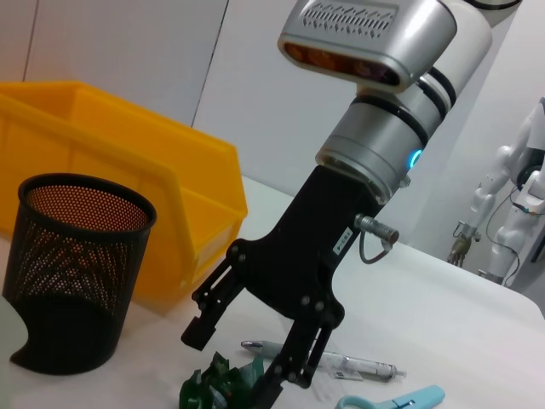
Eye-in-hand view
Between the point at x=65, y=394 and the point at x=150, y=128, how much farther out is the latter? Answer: approx. 20.6 cm
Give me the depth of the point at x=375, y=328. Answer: approx. 52.7 cm
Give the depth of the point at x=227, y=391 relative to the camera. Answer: approx. 31.8 cm
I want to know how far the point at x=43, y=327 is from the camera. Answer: approx. 31.7 cm
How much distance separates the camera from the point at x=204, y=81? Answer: approx. 83.7 cm
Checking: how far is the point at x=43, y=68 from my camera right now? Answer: approx. 48.5 cm
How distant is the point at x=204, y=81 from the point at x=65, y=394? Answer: approx. 60.9 cm
